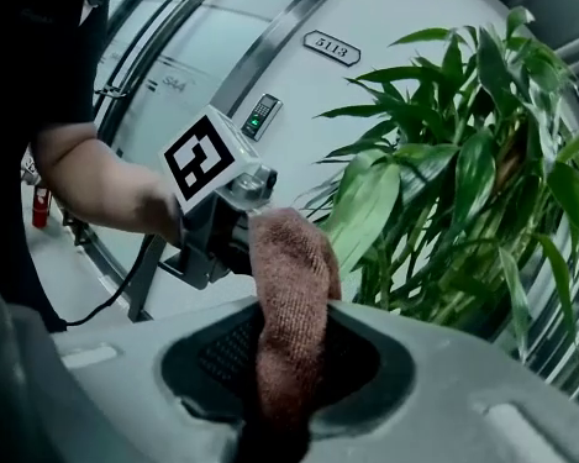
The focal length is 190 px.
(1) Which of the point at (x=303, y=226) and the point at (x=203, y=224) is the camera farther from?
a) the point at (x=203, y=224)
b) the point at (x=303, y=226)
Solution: a
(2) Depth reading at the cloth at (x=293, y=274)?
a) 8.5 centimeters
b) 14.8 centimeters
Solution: a
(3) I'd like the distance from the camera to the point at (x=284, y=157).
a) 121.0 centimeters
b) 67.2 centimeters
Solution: b
